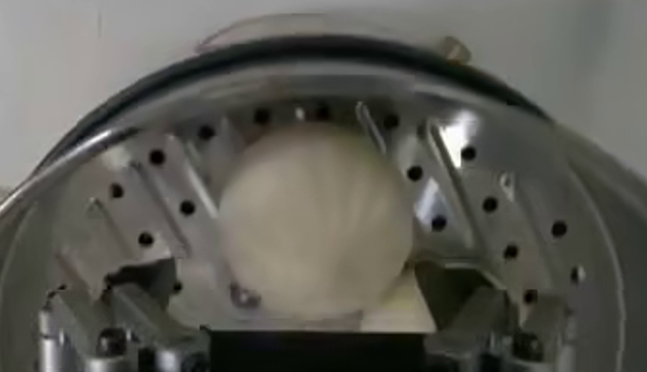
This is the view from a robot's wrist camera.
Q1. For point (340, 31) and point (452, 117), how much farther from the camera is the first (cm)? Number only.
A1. 12.1

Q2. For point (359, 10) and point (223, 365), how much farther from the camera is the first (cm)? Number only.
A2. 22.2

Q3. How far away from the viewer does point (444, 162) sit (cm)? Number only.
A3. 26.8

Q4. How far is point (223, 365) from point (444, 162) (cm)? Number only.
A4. 14.4

